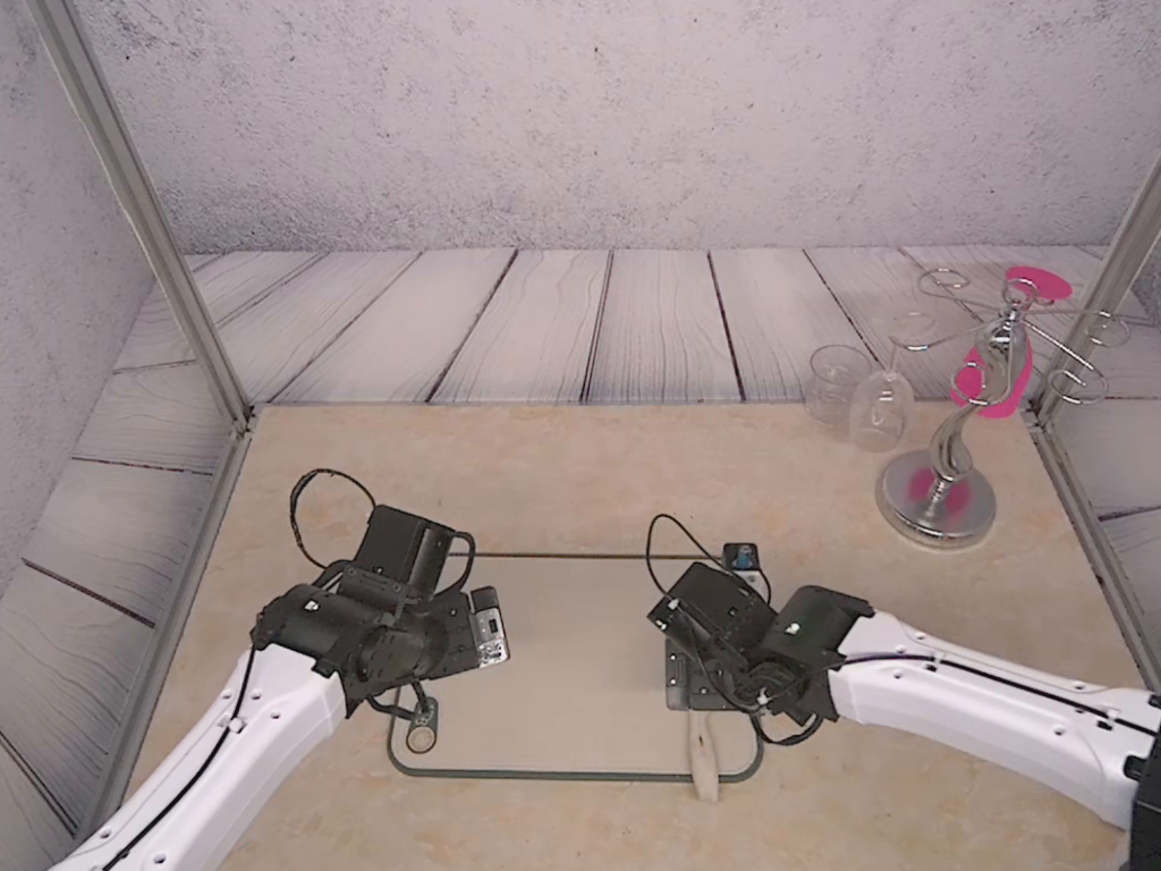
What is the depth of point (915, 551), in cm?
108.2
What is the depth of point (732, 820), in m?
0.862
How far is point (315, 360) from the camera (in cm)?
121.5
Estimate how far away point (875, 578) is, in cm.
105.5
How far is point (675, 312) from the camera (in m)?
1.152
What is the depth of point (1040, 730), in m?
0.483
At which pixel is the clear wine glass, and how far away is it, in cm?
(880, 405), 103.7 cm
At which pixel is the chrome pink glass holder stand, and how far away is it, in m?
(924, 499), 1.118 m
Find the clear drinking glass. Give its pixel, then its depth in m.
(831, 369), 1.219 m
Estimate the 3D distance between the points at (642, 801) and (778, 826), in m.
0.138
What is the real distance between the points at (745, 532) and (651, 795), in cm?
36.0
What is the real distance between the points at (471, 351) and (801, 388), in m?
0.481
